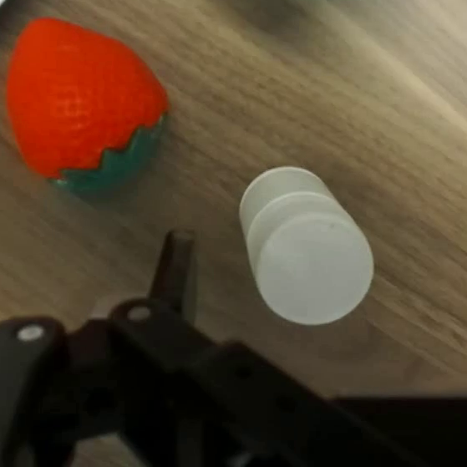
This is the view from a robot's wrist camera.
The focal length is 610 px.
The toy located at column 81, row 98 is roughly 4.5 cm across.
